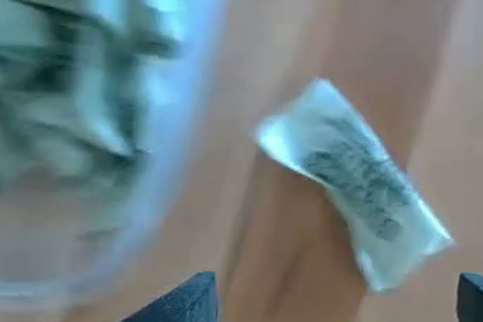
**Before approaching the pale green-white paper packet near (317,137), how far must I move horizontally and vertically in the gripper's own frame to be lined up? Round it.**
1 cm left / 3 cm up

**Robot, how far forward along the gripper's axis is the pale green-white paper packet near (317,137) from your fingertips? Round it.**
~4 cm

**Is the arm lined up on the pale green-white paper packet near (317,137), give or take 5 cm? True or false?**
True

